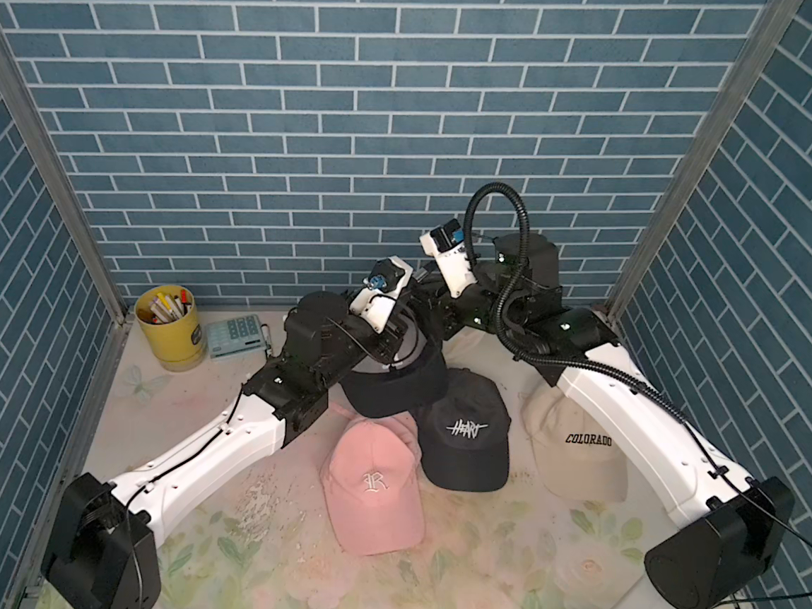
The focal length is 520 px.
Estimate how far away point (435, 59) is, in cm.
84.1
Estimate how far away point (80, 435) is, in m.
1.066
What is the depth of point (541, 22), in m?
0.806
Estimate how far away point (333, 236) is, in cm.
111.3
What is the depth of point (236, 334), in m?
1.160
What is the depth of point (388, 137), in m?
0.943
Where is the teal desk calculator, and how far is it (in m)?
(227, 338), 1.149 m
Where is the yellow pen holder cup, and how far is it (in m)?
(168, 316), 1.078 m
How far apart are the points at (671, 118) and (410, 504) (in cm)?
82.6
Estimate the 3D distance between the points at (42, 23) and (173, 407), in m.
0.680
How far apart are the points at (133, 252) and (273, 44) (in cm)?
54.9
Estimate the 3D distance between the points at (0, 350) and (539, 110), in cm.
99.5
